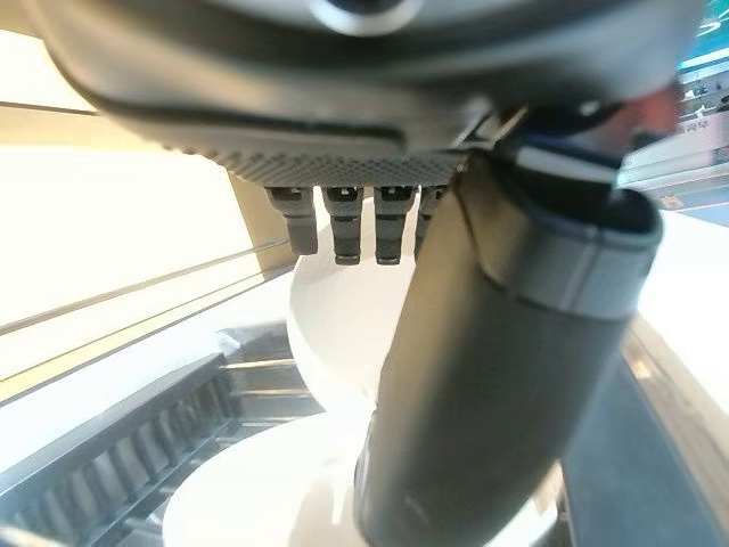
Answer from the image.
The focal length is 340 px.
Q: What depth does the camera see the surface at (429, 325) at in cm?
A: 6.4 cm
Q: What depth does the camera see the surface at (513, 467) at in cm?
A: 6.8 cm
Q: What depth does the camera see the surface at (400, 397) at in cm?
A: 7.3 cm
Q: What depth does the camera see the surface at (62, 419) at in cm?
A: 28.3 cm
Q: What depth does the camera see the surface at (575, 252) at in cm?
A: 5.0 cm
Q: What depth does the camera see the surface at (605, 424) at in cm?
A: 13.5 cm
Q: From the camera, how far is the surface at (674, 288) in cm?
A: 20.8 cm
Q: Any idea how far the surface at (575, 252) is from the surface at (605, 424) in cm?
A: 11.9 cm
